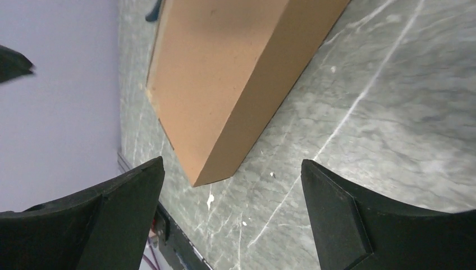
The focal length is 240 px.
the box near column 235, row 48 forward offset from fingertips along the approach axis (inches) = 4
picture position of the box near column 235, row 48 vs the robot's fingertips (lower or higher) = higher
